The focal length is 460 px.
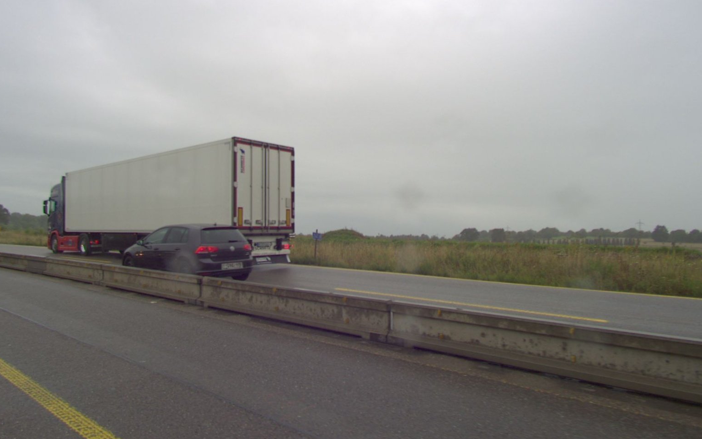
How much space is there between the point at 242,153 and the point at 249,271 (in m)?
5.56

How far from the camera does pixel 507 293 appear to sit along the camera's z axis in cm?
974

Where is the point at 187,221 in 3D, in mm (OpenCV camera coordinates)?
(-5511, 44, 15063)

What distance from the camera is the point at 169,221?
51.7 ft

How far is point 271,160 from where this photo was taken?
12.6 metres

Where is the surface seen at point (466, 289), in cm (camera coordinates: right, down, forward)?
(255, 151, 1037)

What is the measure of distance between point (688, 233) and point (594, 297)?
27.3 ft

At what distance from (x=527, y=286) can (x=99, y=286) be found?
997 centimetres

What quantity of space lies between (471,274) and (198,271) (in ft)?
26.1

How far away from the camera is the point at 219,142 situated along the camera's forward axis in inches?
550

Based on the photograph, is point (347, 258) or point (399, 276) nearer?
point (399, 276)

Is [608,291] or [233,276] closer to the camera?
[233,276]

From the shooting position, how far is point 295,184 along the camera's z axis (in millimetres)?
13545

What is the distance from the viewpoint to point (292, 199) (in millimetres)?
13417

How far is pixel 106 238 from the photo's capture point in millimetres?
18939

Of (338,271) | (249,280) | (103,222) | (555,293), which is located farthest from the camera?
(103,222)

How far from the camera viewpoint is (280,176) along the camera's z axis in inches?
513

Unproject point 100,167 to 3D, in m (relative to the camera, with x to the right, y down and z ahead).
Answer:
(-10.98, -2.21, 19.30)

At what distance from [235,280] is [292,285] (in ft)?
4.44

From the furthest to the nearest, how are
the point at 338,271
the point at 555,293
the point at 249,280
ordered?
the point at 338,271, the point at 555,293, the point at 249,280

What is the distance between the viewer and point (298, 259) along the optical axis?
31.5 ft

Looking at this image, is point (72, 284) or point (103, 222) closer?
point (72, 284)

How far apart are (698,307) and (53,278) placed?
14.7m
